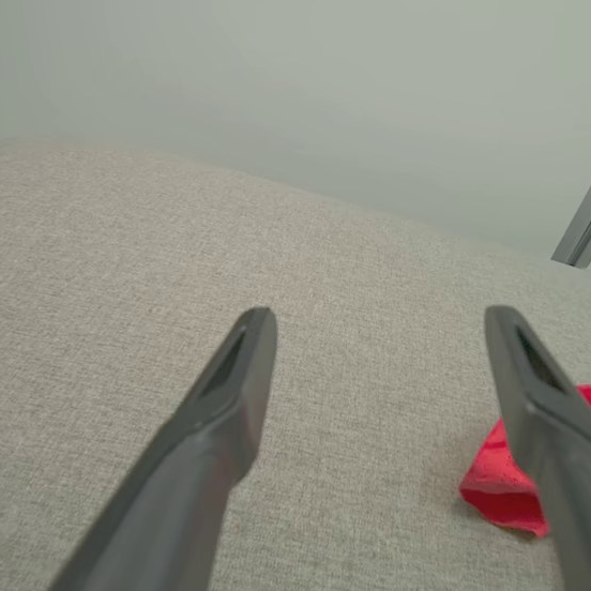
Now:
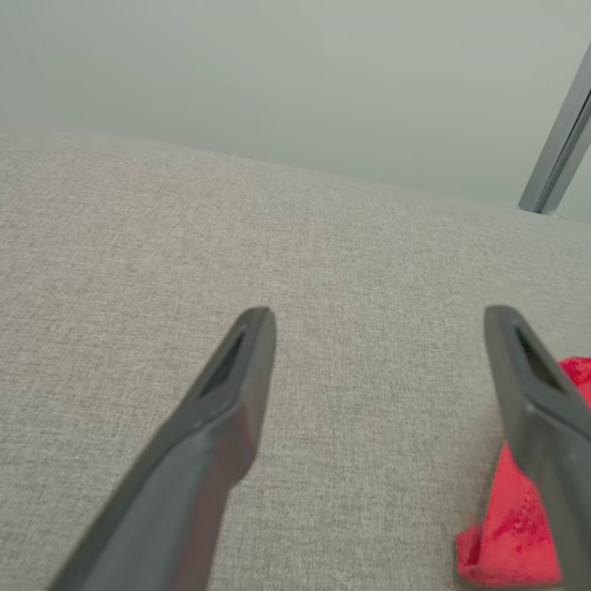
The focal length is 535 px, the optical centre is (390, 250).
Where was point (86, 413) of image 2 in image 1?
[180, 379]
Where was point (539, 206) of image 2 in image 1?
[571, 262]
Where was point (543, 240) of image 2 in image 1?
[573, 288]
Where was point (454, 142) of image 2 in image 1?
[494, 195]
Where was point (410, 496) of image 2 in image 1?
[443, 480]
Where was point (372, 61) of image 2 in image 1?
[425, 115]
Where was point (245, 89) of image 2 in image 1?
[308, 131]
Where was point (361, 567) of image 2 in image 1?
[399, 529]
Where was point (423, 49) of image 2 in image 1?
[473, 108]
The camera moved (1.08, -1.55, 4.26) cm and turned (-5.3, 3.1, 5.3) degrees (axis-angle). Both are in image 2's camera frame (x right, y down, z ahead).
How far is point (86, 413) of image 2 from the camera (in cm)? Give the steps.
Same point in image 1: (180, 379)
Lens distortion: small
Corrected for the turn = (180, 379) rotated by (5.3, -3.1, -5.3) degrees = (161, 350)
Shift in x = 161 - 86 = 75 px
Pixels from centre = 161 - 390 = -229 px
Depth = (focal length × move right - pixels from centre × move ahead) / shift = (535 × 1.08 - (-229) × 4.26) / 75 = (577.8 - (-975.54)) / 75 = 1553.34 / 75 = 20.7 cm
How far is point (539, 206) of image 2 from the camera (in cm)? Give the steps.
Same point in image 1: (571, 262)
Lens distortion: small
Corrected for the turn = (571, 262) rotated by (5.3, -3.1, -5.3) degrees = (538, 197)
Shift in y = 197 - 206 = -9 px, too small to triangulate
Estimated depth ≈ 79.9 cm
